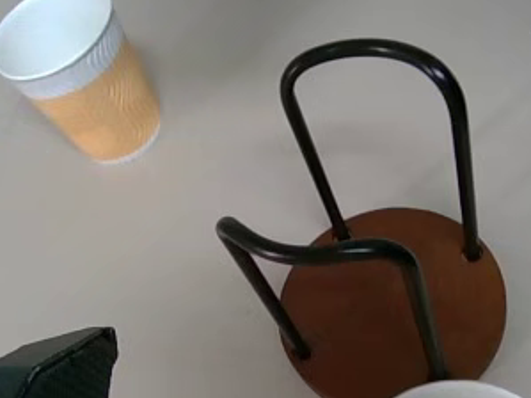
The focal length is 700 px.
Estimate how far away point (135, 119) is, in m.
0.410
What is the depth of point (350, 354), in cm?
31.6
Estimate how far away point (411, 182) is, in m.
0.360
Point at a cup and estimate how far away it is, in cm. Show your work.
Position in the image: (63, 47)
Endpoints: (23, 2), (155, 134)
Apparent span = √((155 − 23)² + (134 − 2)²) = 187 px
Actual span ≈ 10.1 cm
Depth = focal length × actual span ÷ apparent span = 700 × 10.1 ÷ 187 = 37.8 cm
